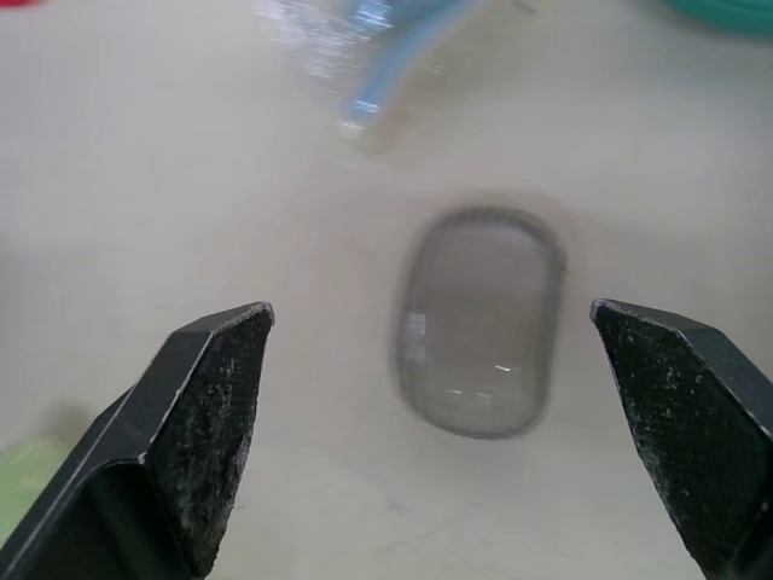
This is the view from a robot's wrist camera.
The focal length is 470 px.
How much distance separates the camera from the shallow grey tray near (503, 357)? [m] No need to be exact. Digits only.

0.14

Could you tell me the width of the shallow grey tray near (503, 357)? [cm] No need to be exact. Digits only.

5

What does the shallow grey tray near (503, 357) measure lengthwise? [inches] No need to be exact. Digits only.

3

